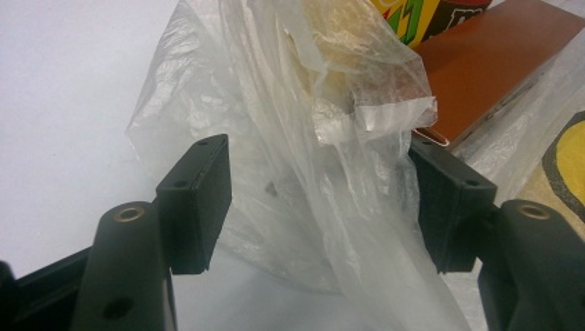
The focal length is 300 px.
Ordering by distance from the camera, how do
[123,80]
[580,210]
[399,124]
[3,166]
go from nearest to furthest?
1. [399,124]
2. [580,210]
3. [3,166]
4. [123,80]

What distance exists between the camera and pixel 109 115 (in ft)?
0.577

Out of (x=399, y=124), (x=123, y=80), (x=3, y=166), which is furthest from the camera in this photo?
(x=123, y=80)

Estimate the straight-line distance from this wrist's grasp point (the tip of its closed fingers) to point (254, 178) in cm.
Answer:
5.5

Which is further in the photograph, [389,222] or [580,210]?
[580,210]

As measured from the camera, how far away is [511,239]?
6.1cm

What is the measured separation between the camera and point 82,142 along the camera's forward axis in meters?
0.162

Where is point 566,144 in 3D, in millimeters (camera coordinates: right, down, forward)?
(136, -11, 147)

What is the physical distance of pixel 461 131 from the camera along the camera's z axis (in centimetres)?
11.5

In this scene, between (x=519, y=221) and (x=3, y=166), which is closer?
(x=519, y=221)

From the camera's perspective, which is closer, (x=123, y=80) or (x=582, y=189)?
(x=582, y=189)

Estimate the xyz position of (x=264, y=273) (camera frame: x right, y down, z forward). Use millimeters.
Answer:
(-12, 47, 130)

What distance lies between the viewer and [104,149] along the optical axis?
16.0 centimetres

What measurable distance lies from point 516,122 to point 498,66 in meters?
0.030

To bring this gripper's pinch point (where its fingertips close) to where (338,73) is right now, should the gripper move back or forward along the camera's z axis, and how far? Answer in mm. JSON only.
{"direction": "back", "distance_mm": 22}

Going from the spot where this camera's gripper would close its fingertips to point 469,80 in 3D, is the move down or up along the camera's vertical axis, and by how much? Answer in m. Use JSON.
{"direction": "up", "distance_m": 0.035}

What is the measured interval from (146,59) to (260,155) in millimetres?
121

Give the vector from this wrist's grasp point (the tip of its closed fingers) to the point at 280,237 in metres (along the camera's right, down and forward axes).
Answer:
(-0.010, 0.039, 0.034)

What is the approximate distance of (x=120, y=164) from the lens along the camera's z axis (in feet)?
0.511

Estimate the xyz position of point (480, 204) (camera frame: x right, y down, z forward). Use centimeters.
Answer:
(4.5, 0.9, 7.1)

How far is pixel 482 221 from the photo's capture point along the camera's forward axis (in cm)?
7.2

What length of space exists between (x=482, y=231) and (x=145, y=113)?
16.3cm

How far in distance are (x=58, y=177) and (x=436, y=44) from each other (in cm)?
20.2

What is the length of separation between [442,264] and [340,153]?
40 mm

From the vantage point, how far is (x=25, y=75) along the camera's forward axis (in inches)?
7.45

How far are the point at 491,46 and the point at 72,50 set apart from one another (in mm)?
268

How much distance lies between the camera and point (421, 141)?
0.092 meters
